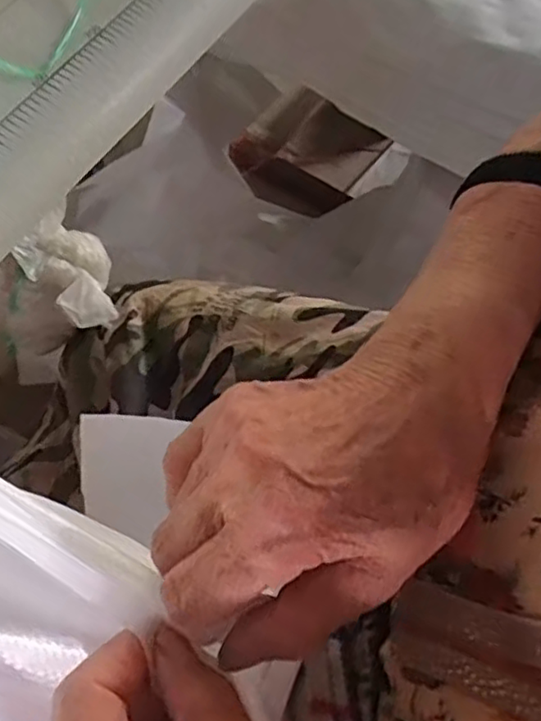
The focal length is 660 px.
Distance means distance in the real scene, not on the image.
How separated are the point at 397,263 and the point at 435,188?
0.467ft

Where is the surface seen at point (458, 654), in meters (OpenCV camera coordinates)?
(0.062, 0.097, 0.233)

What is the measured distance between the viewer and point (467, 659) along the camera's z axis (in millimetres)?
231

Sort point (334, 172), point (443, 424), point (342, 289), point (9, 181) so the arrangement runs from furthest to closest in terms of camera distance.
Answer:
1. point (334, 172)
2. point (342, 289)
3. point (9, 181)
4. point (443, 424)

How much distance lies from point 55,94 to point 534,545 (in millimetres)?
333

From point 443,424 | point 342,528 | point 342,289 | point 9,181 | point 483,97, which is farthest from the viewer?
point 342,289

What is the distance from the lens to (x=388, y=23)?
1.978 feet

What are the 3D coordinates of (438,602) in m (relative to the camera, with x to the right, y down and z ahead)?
(0.059, 0.085, 0.247)

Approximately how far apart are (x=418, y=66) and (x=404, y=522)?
50.3 cm

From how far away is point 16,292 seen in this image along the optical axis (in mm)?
536

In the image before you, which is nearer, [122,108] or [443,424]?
[443,424]

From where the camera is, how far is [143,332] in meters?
0.534

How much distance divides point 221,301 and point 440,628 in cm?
33.5

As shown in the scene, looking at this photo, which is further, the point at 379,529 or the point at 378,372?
the point at 378,372

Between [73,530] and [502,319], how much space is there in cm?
18.3

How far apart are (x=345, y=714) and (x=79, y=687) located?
13.3 centimetres

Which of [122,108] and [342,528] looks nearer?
[342,528]

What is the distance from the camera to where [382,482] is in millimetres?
210

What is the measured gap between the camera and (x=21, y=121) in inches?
14.14

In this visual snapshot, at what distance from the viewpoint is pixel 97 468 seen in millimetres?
351

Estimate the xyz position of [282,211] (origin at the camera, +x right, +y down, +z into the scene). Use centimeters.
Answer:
(1.7, -22.1, 96.1)

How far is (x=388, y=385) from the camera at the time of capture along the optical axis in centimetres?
23.4

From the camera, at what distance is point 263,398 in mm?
233
